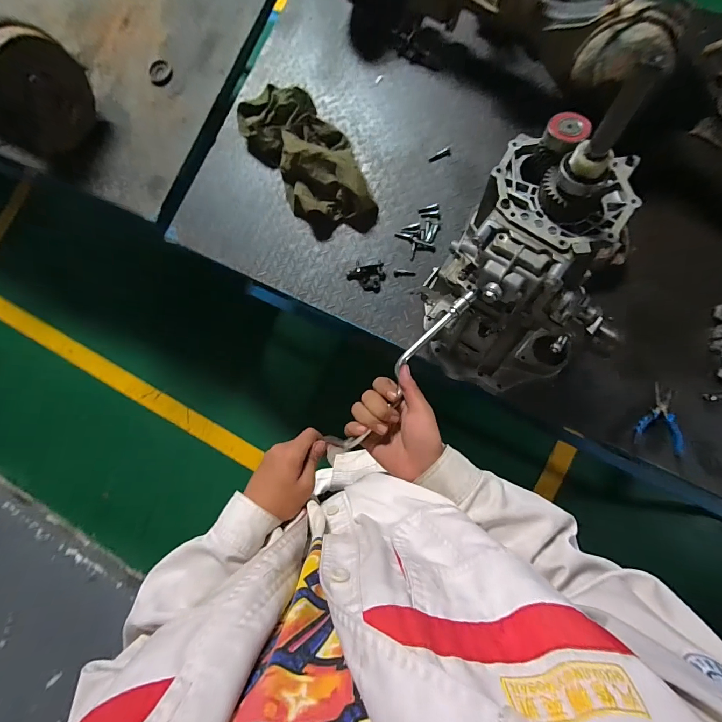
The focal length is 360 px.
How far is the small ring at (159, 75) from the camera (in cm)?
98.7
